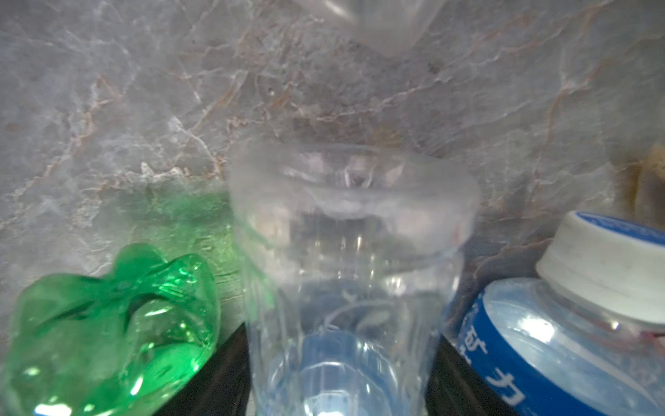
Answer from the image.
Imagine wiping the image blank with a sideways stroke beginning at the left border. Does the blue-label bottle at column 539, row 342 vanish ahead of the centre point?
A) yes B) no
B)
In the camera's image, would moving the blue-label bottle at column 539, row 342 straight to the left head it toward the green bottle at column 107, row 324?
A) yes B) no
A)
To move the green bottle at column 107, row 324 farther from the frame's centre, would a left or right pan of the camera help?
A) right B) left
A)
